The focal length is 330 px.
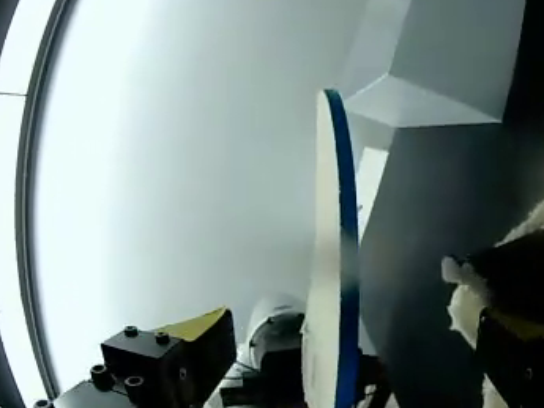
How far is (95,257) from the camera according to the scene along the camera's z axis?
1.663 meters

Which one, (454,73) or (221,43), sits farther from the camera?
(221,43)

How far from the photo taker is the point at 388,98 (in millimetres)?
395

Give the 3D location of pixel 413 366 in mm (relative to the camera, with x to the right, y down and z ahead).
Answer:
(168, 209, 358)

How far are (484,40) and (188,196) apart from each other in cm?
142.8

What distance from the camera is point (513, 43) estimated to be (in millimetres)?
267

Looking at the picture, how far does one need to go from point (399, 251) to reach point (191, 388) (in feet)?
1.561

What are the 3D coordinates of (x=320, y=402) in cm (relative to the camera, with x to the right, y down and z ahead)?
(1.7, 8.7, 12.7)

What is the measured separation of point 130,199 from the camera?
62.48 inches

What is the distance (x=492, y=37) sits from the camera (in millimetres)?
268

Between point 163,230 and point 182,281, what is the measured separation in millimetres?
267

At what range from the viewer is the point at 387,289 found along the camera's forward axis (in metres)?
0.517

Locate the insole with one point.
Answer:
[333, 282]

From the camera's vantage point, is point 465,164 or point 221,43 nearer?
point 465,164

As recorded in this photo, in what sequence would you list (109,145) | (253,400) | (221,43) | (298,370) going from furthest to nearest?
(109,145)
(221,43)
(298,370)
(253,400)

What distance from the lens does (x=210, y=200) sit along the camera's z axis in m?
1.543

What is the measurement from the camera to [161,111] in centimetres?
148.8

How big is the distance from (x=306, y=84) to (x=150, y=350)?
1.455 meters
